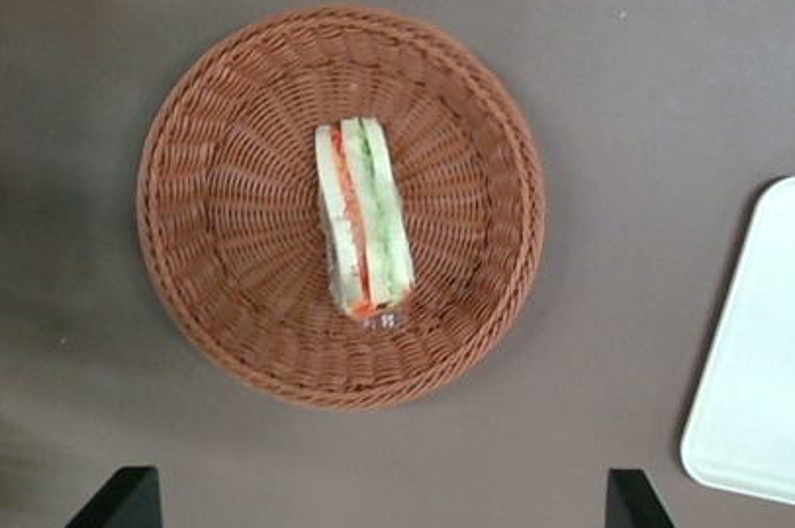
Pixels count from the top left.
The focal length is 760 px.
Edge to edge, the round brown wicker basket spans 29.2 centimeters.
Measured from the camera, the sandwich is 50.4 centimeters away.
From the sandwich @ (x=361, y=220) to the round brown wicker basket @ (x=226, y=210) it is 14.3 centimeters.
The image puts the round brown wicker basket at a depth of 58.9 centimeters.
